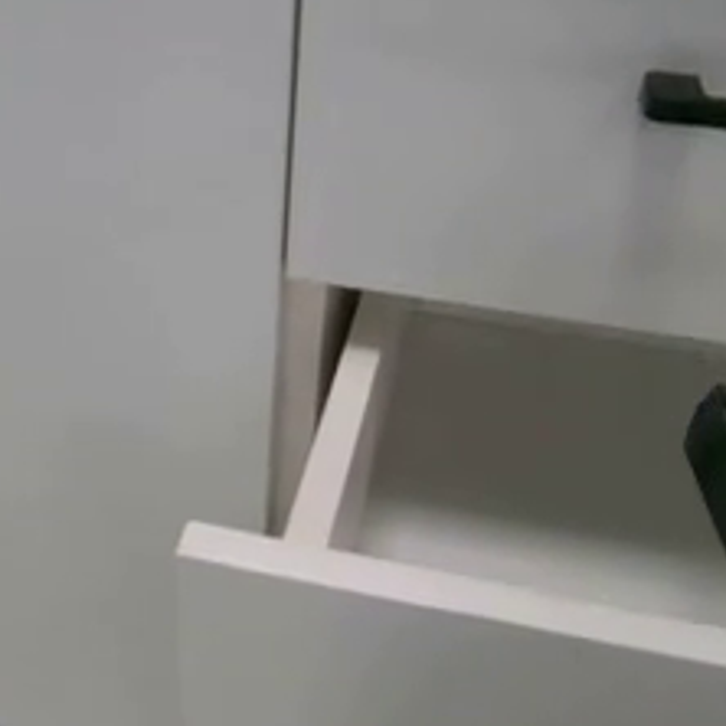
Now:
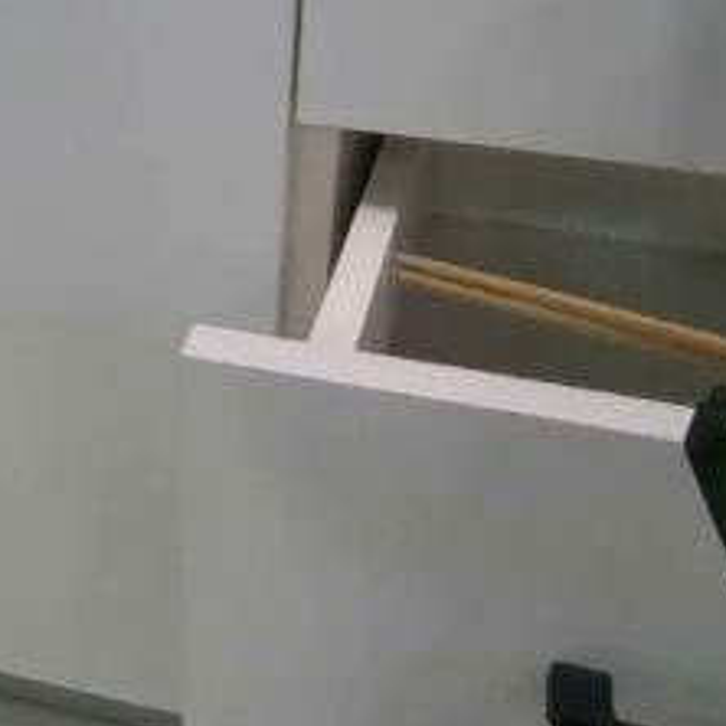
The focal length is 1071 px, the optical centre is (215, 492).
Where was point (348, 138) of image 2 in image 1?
[334, 291]
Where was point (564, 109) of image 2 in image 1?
[525, 283]
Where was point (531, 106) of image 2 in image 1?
[496, 279]
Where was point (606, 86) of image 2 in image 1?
[562, 267]
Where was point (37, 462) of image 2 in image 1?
[49, 557]
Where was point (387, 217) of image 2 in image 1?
[370, 358]
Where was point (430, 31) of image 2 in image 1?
[405, 215]
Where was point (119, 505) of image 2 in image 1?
[124, 596]
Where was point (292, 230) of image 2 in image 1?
[283, 371]
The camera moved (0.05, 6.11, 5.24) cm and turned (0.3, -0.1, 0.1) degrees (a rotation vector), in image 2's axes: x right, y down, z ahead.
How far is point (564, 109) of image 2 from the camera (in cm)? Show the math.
Match in image 1: (525, 283)
Lens distortion: small
Corrected for the turn = (525, 283) rotated by (-0.3, 0.1, -0.1) degrees = (526, 288)
Shift in y = 288 - 109 = 179 px
Pixels from centre = 288 - 492 = -204 px
Depth = (focal length * move down - pixels from centre * move ahead) / shift = (1071 * 6.11 - (-204) * 5.24) / 179 = (6543.81 - (-1068.96)) / 179 = 7612.77 / 179 = 42.5 cm
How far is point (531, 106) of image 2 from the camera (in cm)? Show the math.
Match in image 1: (496, 279)
Lens distortion: small
Corrected for the turn = (496, 279) rotated by (-0.3, 0.1, -0.1) degrees = (497, 284)
Shift in y = 284 - 106 = 178 px
Pixels from centre = 284 - 492 = -208 px
Depth = (focal length * move down - pixels from centre * move ahead) / shift = (1071 * 6.11 - (-208) * 5.24) / 178 = (6543.81 - (-1089.92)) / 178 = 7633.73 / 178 = 42.9 cm
